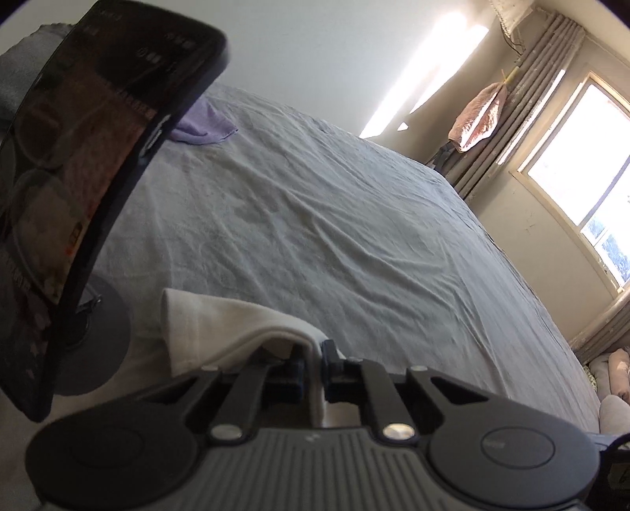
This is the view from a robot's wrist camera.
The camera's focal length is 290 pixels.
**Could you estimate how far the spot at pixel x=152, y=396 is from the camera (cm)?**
7.2 cm

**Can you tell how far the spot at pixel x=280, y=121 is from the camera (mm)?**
581 mm

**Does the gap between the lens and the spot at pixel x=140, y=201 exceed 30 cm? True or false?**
False

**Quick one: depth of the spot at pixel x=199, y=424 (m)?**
0.068 m

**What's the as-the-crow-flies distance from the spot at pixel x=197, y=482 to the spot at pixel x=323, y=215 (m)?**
0.352 m

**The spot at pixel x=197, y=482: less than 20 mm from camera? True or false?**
False

